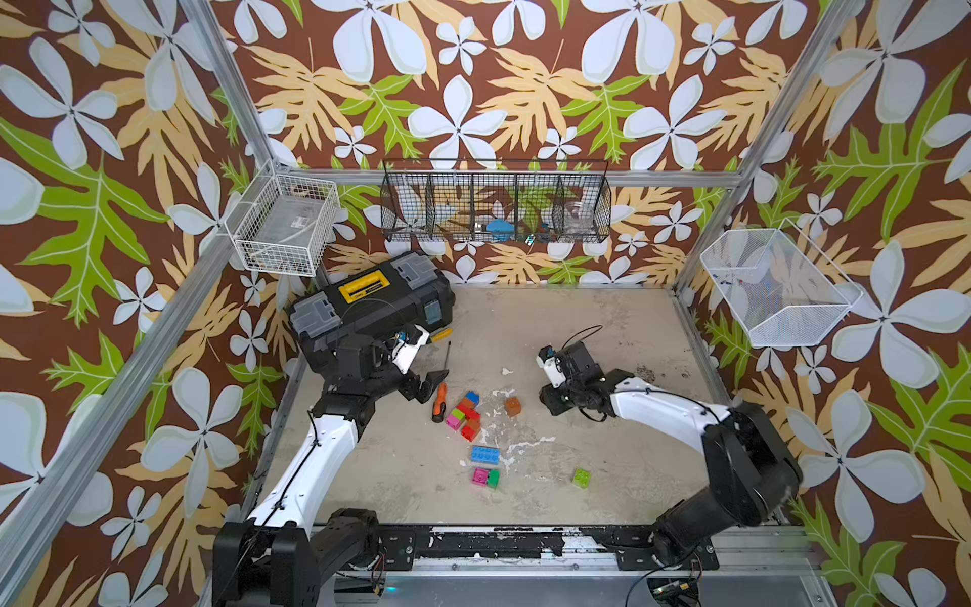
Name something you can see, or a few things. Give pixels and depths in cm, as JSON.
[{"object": "lime green lego brick", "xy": [582, 478], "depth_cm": 83.7}, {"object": "red long lego brick", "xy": [470, 413], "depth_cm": 92.3}, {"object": "magenta lego brick", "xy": [480, 477], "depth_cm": 83.5}, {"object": "dark green lego brick", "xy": [493, 478], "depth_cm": 83.5}, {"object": "blue object in basket", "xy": [501, 229], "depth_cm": 96.1}, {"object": "black wire basket", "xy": [520, 201], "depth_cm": 98.7}]
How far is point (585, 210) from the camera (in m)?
0.993
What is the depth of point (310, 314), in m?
0.918
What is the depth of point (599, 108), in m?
0.833
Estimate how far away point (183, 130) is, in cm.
67.7
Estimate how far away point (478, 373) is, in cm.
102.4
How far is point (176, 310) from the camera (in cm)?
62.3
